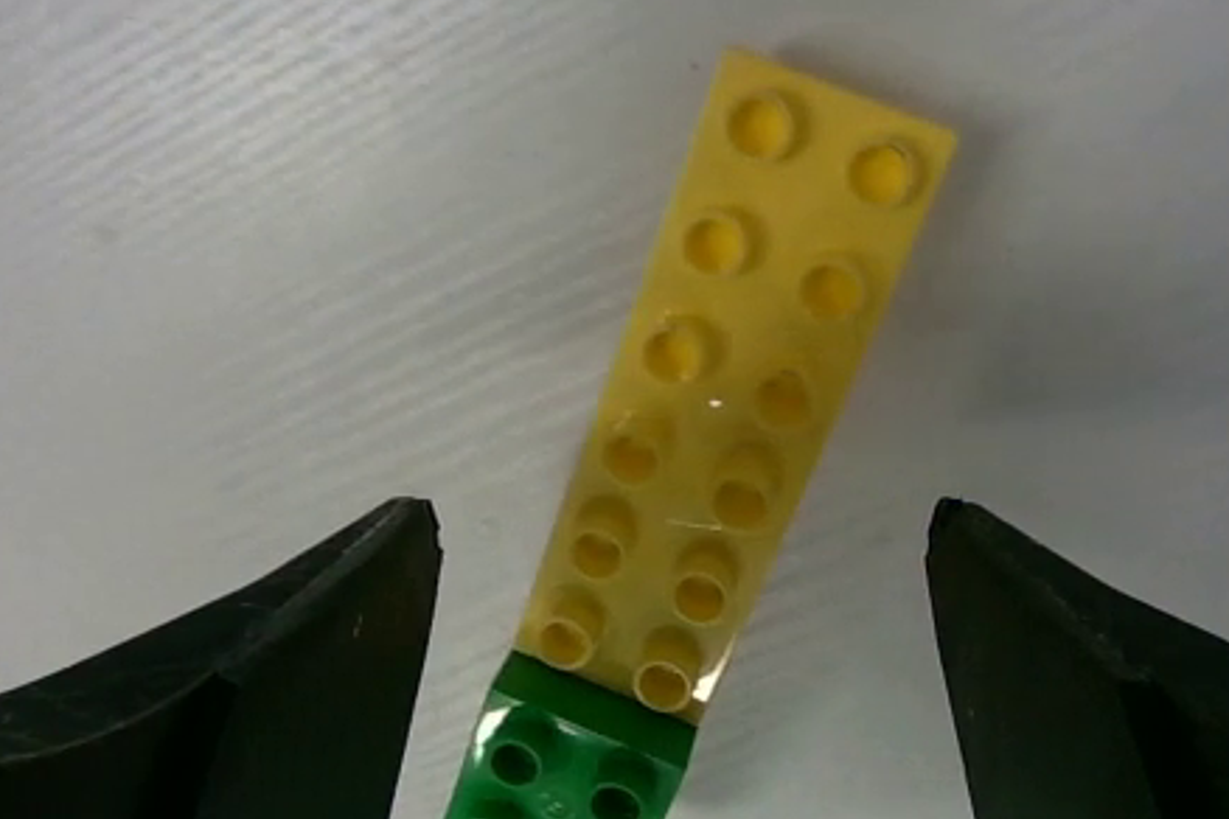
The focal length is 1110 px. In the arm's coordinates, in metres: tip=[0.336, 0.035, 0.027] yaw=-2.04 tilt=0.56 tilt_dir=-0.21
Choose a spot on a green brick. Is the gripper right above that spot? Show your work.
Green brick: pixel (571, 767)
Going straight down, the gripper lands at: (688, 501)
Error right in the image: about -0.016 m
Error up in the image: about -0.041 m
Image right, in the arm's axes = (cos(yaw), sin(yaw)) = (cos(-2.04), sin(-2.04)) = (-0.452, -0.892)
Image up, in the arm's axes = (-sin(yaw), cos(yaw)) = (0.892, -0.452)
Move = error right * image right + error up * image up = -0.016 * (-0.452, -0.892) + (-0.041) * (0.892, -0.452) = (-0.029, 0.033) m
Target = tip + move = (0.336, 0.035) + (-0.029, 0.033) = (0.307, 0.068) m
Distance to move = sqrt((-0.029)^2 + 0.033^2) = 0.044 m
Lined up (within 0.02 m)? 0.044 >= 0.02, so no
